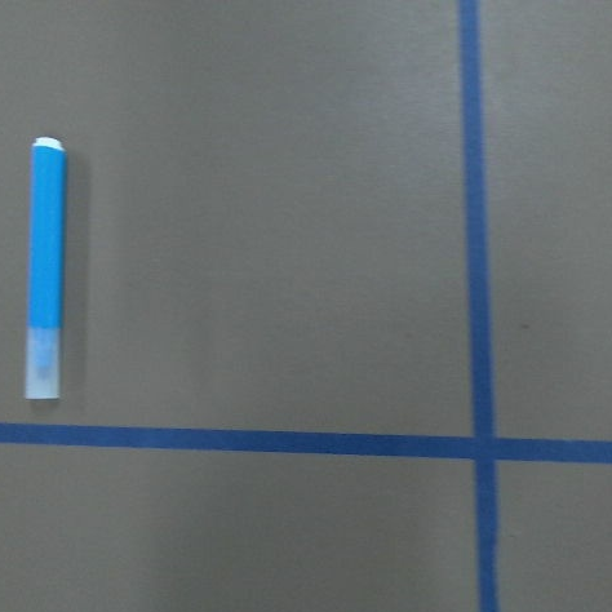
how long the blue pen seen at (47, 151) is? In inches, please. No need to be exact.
5 in

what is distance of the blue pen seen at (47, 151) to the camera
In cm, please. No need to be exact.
31 cm

